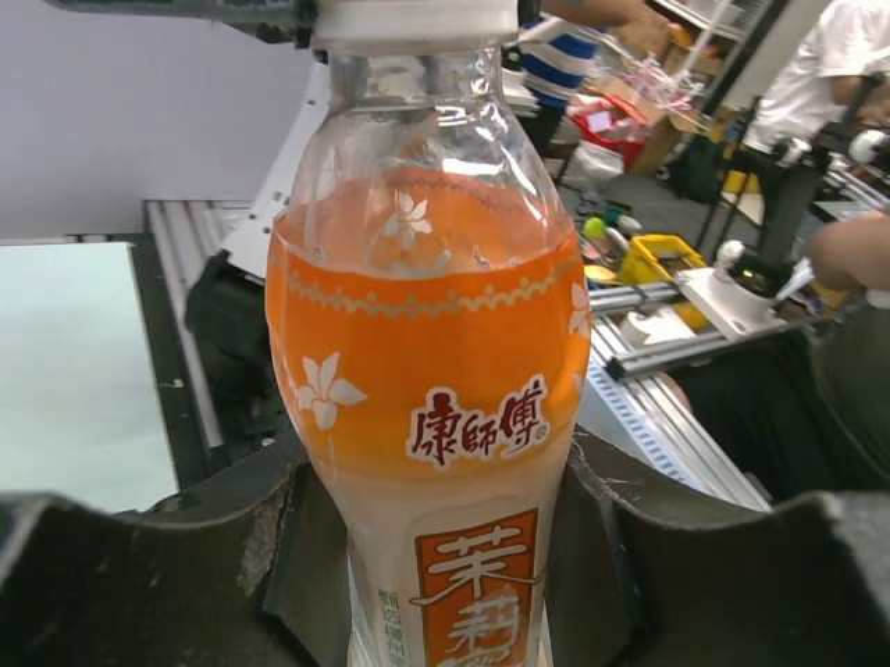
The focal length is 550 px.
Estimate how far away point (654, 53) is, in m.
3.119
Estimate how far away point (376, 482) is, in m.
0.087
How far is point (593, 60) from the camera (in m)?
1.388
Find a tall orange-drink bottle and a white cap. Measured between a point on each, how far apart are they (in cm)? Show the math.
Tall orange-drink bottle: at (427, 302), depth ≈ 7.8 cm
White cap: at (366, 21), depth ≈ 7.7 cm
Gap across the image ≈ 4.1 cm
Depth gap = 7.8 − 7.7 = 0.1 cm
Straight-line distance = √(gap across the image² + depth gap²) = √(4.1² + 0.1²) = 4.1 cm
